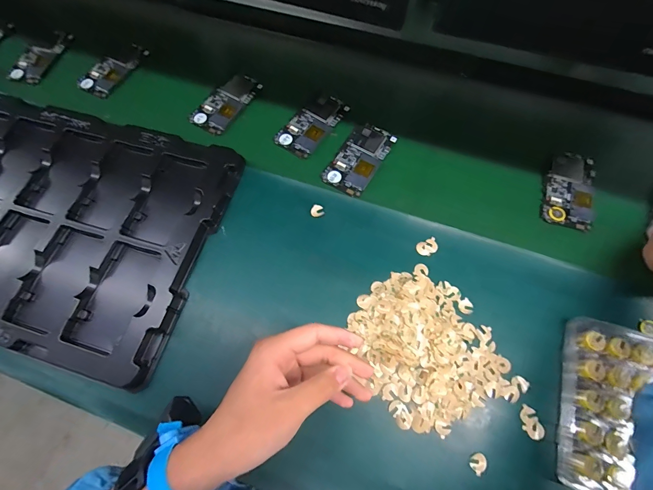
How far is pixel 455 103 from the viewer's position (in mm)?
756

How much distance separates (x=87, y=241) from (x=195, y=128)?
293 mm

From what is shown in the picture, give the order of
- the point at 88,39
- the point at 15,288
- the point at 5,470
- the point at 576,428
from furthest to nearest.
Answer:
1. the point at 5,470
2. the point at 88,39
3. the point at 15,288
4. the point at 576,428

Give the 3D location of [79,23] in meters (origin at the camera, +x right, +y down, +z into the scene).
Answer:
(-0.441, -0.394, 0.599)

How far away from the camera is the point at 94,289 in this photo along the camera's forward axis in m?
0.433

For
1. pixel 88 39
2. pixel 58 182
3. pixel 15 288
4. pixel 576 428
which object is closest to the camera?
pixel 576 428

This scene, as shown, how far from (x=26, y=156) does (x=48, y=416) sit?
3.114 ft

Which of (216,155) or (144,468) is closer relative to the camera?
(144,468)

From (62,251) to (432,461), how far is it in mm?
527

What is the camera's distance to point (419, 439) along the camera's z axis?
36.4 centimetres

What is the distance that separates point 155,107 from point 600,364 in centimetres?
75.4

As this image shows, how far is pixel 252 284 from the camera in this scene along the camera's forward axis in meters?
0.429

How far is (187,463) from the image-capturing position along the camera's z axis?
25.3 centimetres

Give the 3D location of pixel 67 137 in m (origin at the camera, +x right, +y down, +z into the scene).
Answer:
(-0.389, -0.162, 0.505)

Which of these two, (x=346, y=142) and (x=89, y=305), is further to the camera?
(x=346, y=142)

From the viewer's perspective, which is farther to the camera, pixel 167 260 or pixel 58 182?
pixel 58 182

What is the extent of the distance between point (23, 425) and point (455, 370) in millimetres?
1341

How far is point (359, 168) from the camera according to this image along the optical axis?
0.494m

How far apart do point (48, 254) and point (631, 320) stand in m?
0.741

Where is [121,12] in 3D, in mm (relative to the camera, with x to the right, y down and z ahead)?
(-359, -408, 590)

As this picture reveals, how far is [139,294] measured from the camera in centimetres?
41.6

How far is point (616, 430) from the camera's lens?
33.8 centimetres

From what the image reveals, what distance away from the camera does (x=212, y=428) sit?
0.869ft
